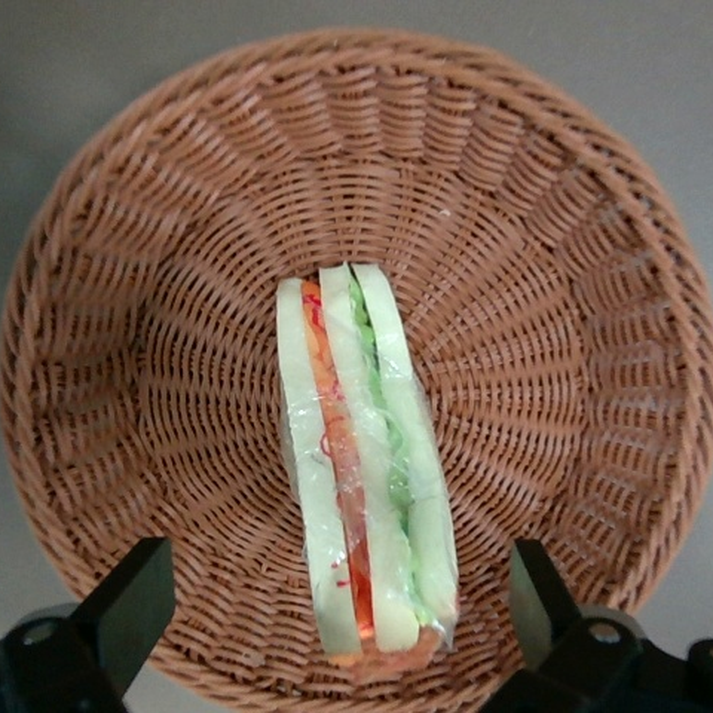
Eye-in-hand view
Taken left-right from the claw, the sandwich at [363, 461] is located 0.4 centimeters right.
From the wrist cam's viewpoint, getting the tool on the sandwich at [363, 461] means going up.
The in-plane displacement between the gripper axis and the round reddish-brown basket at [416, 155] amounts to 2.5 centimeters right and 12.8 centimeters up.
In the pointing direction, the distance still to close between the jaws and the round reddish-brown basket at [416, 155] is 11.2 centimeters.
